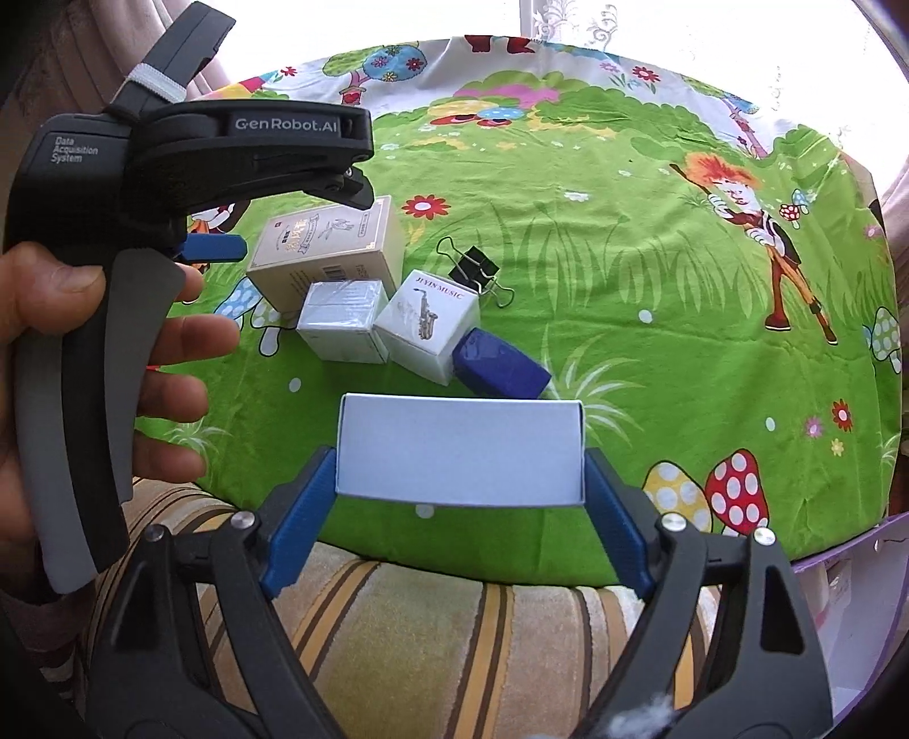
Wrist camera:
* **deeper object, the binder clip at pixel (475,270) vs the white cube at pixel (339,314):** the binder clip
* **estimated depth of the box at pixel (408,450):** 10.9 centimeters
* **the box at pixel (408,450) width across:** 3.5 centimeters
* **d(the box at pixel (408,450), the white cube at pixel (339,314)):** 9.9 centimeters
